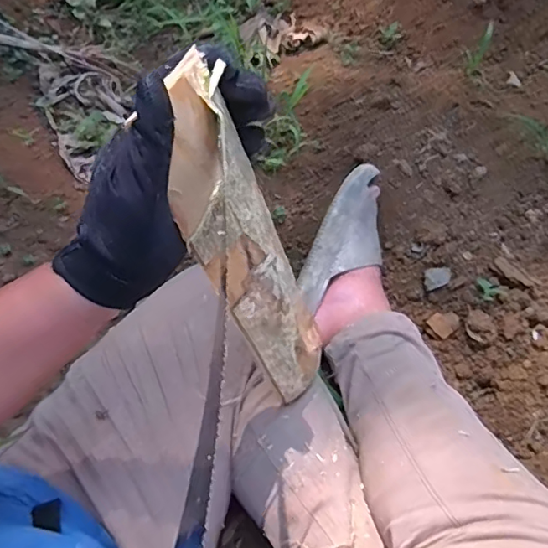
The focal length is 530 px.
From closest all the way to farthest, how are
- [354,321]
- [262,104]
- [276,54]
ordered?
[262,104], [354,321], [276,54]

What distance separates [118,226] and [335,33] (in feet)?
3.590

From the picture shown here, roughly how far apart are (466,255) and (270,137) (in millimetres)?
428

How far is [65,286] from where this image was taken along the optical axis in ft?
1.161

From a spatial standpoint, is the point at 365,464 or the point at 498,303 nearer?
the point at 365,464

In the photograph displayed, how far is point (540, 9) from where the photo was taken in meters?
1.287

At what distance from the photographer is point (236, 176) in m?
0.392

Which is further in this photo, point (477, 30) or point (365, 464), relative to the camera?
point (477, 30)

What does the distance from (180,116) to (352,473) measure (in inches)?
16.57

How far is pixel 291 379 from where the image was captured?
1.844 ft

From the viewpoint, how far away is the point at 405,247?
800mm

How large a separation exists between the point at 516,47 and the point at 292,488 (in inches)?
47.48

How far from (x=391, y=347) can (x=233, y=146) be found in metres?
0.369

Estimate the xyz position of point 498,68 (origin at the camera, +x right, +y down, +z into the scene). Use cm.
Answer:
(54.7, -50.0, 129.4)

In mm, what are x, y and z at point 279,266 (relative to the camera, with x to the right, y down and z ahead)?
(5, -7, 483)

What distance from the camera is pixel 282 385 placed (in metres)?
0.559

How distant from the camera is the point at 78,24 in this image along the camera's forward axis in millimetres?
1219

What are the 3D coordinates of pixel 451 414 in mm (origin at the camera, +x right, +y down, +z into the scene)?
(185, 146, 556)

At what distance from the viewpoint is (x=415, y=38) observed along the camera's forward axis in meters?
1.266

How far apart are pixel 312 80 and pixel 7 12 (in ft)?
2.226

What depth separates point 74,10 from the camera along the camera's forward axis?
47.60 inches

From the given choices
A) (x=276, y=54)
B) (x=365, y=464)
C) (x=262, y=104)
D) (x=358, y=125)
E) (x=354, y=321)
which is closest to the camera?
(x=262, y=104)

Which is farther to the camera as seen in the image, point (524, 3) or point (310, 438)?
point (524, 3)
